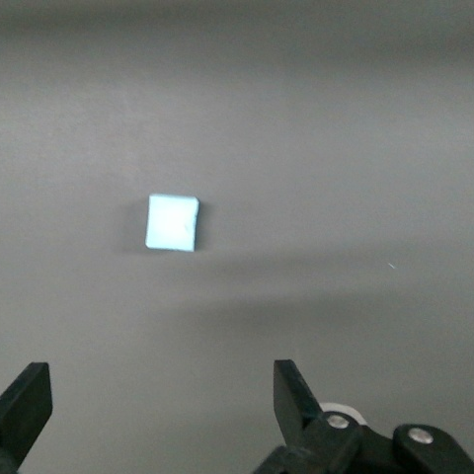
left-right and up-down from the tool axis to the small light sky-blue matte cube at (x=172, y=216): 0.9 cm to the left / 6.5 cm up.
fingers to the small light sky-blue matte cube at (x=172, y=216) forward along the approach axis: 31.2 cm.
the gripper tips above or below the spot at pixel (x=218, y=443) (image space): Above.
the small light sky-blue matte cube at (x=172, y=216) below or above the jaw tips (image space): Above.
